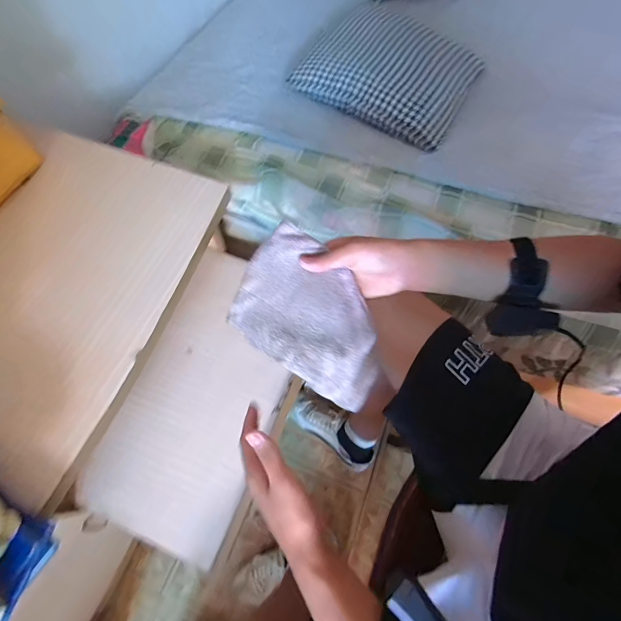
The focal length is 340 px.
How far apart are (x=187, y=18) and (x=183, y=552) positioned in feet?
7.357

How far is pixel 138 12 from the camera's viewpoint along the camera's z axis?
164.1 cm

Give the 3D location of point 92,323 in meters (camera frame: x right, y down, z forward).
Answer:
(-0.327, 0.019, 0.507)

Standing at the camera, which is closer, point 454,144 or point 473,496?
point 473,496

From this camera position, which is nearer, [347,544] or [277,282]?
[277,282]

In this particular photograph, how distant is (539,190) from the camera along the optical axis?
728 mm

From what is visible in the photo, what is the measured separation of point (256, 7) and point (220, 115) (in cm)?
64.2

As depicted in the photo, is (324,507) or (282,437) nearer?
(324,507)

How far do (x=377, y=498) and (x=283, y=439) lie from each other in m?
0.315

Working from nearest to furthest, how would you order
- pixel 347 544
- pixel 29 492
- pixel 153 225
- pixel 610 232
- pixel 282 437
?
pixel 29 492
pixel 153 225
pixel 610 232
pixel 347 544
pixel 282 437

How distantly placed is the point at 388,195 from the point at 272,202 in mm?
249

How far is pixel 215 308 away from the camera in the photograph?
0.724 m

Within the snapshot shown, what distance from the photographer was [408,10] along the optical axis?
120.4 centimetres

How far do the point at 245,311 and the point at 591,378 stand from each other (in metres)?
0.825

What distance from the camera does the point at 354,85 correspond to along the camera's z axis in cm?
79.3

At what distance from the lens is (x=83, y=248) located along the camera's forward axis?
0.529 meters

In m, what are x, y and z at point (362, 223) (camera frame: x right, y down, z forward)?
(0.108, -0.179, 0.697)

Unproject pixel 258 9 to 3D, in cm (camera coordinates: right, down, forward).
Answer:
(-17.7, -102.0, 114.5)

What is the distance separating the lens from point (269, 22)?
3.700 feet

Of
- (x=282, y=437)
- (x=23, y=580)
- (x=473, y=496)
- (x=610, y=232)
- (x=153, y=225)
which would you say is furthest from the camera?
(x=282, y=437)

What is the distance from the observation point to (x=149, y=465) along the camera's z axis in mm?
571

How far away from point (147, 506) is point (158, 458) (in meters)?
0.072

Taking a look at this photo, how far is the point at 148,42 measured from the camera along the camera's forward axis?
1787 millimetres
